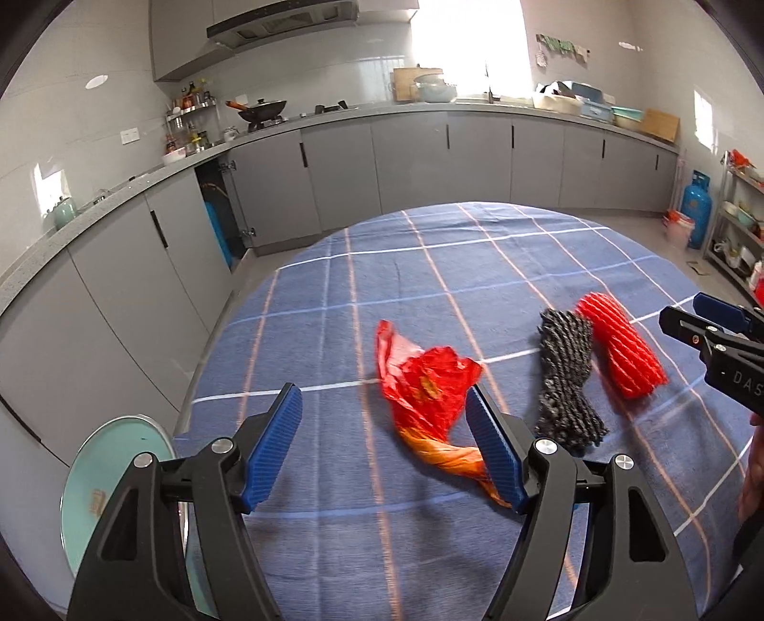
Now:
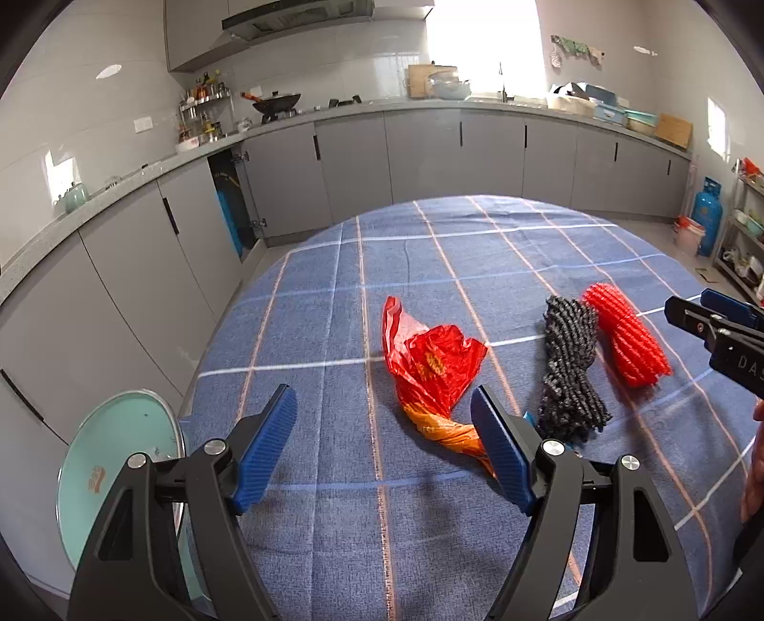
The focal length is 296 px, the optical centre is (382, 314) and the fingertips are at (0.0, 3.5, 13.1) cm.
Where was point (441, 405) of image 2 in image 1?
[438, 428]
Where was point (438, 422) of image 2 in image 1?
[435, 447]
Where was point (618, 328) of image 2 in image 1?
[613, 339]
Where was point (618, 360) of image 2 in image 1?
[614, 372]
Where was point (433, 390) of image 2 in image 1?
[429, 414]
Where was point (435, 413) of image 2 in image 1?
[432, 438]
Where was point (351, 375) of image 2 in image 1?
[346, 399]
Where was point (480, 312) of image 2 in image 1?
[474, 326]
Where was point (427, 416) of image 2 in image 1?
[424, 441]
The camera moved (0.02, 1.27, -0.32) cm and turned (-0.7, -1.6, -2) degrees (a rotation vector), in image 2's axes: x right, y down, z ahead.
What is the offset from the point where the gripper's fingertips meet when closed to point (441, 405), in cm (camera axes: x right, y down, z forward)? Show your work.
Match in image 1: (438, 428)
Lens distortion: too large to triangulate
Depth ≈ 16.5 cm
Right of the camera ≈ 3.4 cm
Down from the camera ≈ 5.3 cm
Offset = (right, down, depth) - fingertips = (3.4, 5.3, 16.5) - (0.0, 3.5, 13.1) = (3.4, 1.8, 3.4) cm
Would the fingertips close on that exact spot? no
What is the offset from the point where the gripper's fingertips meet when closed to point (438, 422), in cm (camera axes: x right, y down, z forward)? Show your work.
Match in image 1: (435, 447)
Lens distortion: too large to triangulate
Depth ≈ 15.1 cm
Right of the camera ≈ 3.0 cm
Down from the camera ≈ 5.9 cm
Offset = (right, down, depth) - fingertips = (3.0, 5.9, 15.1) - (0.0, 3.5, 13.1) = (3.0, 2.4, 2.0) cm
Would the fingertips close on that exact spot? no
